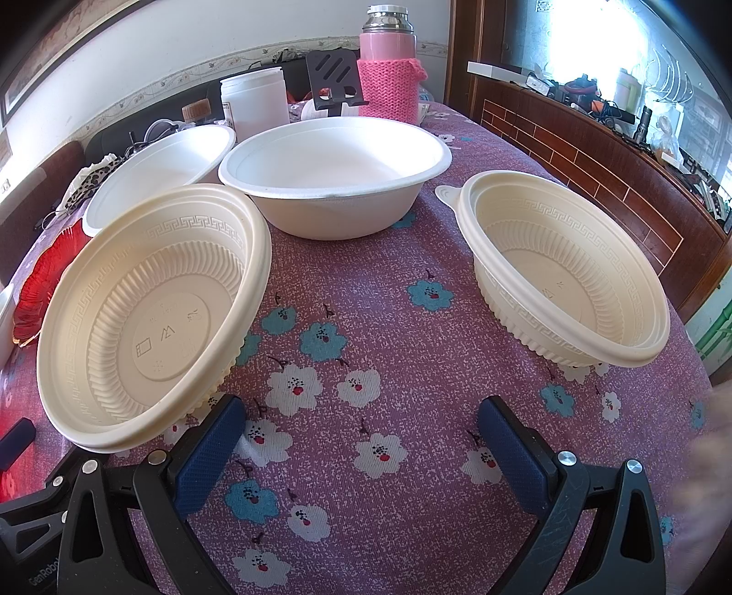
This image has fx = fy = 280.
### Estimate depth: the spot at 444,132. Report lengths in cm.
31.5

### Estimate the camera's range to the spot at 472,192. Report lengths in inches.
4.8

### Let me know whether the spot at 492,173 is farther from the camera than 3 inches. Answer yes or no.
Yes.

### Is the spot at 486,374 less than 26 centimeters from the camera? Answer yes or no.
Yes.

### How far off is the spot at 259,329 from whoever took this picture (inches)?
5.3

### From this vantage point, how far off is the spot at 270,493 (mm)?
89

